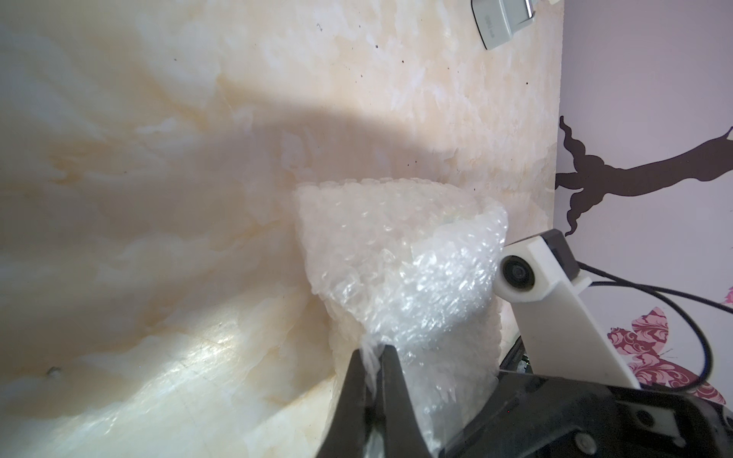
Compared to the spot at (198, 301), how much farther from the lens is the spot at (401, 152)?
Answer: 8.1 centimeters
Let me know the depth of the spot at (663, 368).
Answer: 51.9 centimeters
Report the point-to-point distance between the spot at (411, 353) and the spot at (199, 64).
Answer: 13.6 centimeters
